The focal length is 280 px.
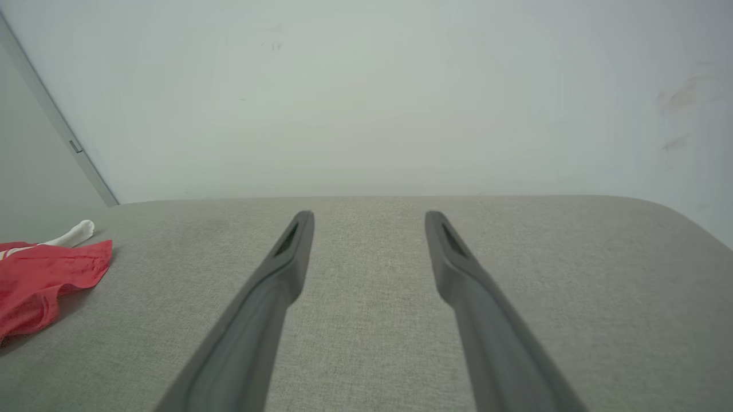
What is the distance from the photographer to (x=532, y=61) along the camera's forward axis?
479 mm

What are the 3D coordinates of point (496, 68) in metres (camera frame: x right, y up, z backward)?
(0.235, 0.241, -0.494)

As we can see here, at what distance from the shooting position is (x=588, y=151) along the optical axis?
535 millimetres

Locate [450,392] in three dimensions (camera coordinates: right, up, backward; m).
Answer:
(0.065, -0.143, -0.206)

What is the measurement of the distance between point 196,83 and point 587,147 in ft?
2.700

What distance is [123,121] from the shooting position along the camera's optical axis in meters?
0.690

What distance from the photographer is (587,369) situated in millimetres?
206

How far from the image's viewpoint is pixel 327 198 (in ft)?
1.666

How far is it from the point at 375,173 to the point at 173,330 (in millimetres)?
465

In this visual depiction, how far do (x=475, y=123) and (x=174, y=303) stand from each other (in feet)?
1.844

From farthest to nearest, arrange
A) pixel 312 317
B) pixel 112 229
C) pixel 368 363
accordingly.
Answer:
pixel 112 229, pixel 312 317, pixel 368 363

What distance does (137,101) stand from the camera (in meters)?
0.654

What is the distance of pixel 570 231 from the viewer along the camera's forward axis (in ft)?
1.141

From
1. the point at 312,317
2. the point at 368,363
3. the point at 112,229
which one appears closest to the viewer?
the point at 368,363

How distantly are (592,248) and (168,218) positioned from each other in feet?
2.131

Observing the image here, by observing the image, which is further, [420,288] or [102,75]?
[102,75]

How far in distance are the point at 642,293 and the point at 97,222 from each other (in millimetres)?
847

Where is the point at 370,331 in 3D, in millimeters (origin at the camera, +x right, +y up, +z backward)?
(6, -118, -254)

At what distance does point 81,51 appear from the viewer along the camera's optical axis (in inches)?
24.01

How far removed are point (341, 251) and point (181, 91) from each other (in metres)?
0.565

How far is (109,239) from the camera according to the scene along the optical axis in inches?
16.27

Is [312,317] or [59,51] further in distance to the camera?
[59,51]

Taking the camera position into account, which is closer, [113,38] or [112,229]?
[112,229]
